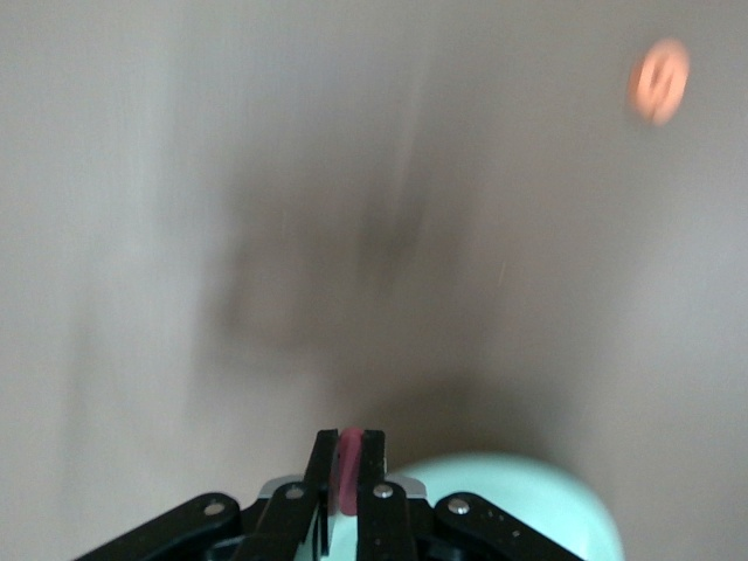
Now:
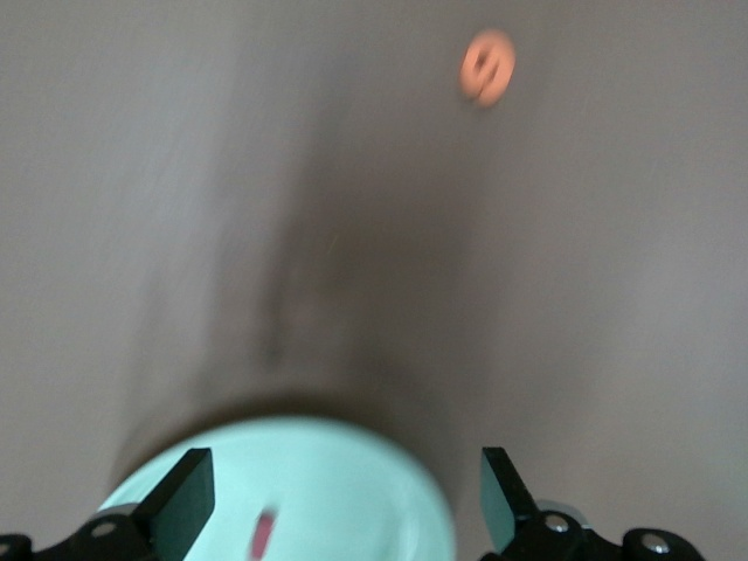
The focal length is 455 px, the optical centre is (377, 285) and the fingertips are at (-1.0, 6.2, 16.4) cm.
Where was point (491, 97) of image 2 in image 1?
[664, 117]
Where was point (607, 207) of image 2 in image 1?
out of view
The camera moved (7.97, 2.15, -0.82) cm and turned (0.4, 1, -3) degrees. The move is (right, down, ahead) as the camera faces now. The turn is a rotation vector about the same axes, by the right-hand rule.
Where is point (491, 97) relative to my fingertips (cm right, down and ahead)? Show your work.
Match in image 1: (664, 117)
Lens distortion: small
Without the rotation = (664, 117) rotated by (-0.4, -1, 3) degrees = (661, 137)
Disparity in x = 661 − 491 = 170 px
Pixels from centre = 661 − 377 = 284 px
Depth = (focal length × move right − pixels from centre × move ahead) ÷ disparity = (455 × 7.97 − 284 × (-0.82)) ÷ 170 = (3626.35 − (-232.88)) ÷ 170 = 3859.23 ÷ 170 = 22.7 cm
Right of the camera = (x − centre x) × depth ÷ focal length = (491 − 377) × 22.7 ÷ 455 = 5.7 cm
Down from the camera = (y − centre y) × depth ÷ focal length = (97 − 285) × 22.7 ÷ 455 = -9.4 cm
From the fingertips = (right, down, depth) − fingertips = (5.7, -9.4, 22.7) − (-1.0, 6.2, 16.4) = (6.7, -15.6, 6.3) cm
Between the fingers? no
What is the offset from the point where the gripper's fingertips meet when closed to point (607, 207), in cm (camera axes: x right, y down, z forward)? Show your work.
Match in image 1: out of view, so can't triangulate
Depth by eye ≈ 25.3 cm
Right of the camera = (x − centre x) × depth ÷ focal length = (607 − 377) × 25.3 ÷ 455 = 12.8 cm
Down from the camera = (y − centre y) × depth ÷ focal length = (207 − 285) × 25.3 ÷ 455 = -4.3 cm
From the fingertips = (right, down, depth) − fingertips = (12.8, -4.3, 25.3) − (-1.0, 6.2, 16.4) = (13.8, -10.5, 8.9) cm
Between the fingers? no
